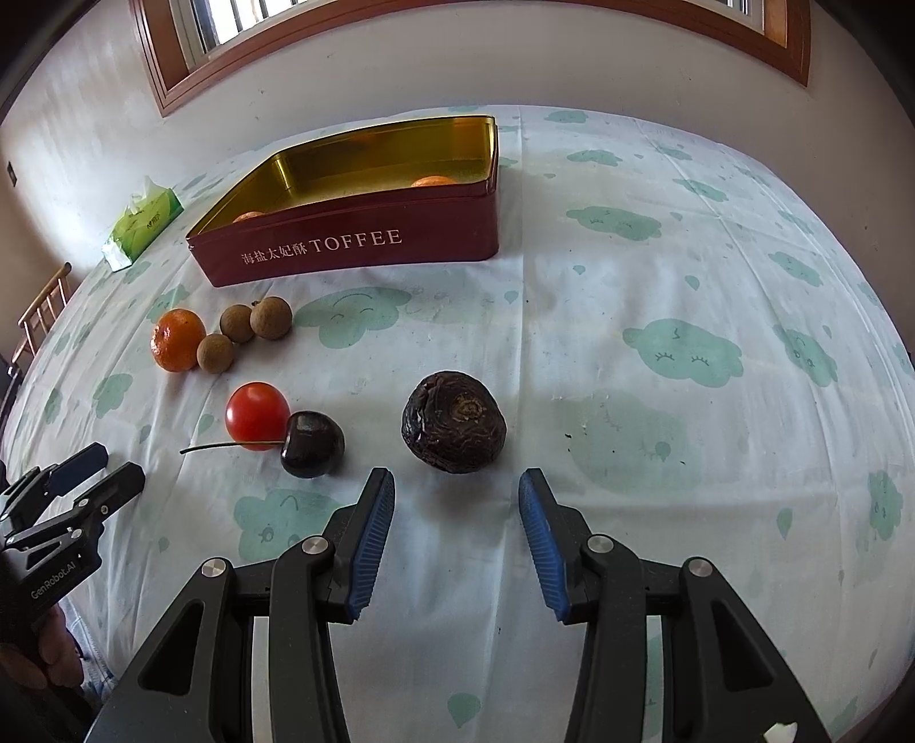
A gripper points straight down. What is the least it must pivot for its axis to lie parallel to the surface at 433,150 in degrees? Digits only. 5
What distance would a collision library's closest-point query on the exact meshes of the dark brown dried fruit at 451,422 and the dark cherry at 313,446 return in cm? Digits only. 2.6
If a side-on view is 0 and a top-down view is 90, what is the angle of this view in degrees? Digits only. 54
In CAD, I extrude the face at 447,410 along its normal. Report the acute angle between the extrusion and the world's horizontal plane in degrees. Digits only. 65
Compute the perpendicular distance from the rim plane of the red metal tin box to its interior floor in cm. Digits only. 4.8
